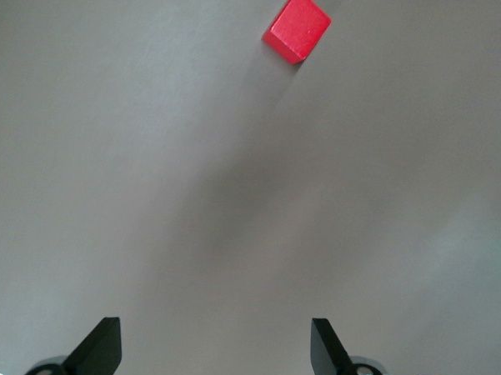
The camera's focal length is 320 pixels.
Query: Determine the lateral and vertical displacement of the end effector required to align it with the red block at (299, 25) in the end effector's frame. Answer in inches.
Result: 2.9 inches right, 9.0 inches up
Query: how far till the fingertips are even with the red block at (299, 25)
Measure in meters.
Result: Approximately 0.186 meters
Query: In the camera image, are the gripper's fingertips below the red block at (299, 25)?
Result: Yes
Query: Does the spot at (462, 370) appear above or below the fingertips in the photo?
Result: Below
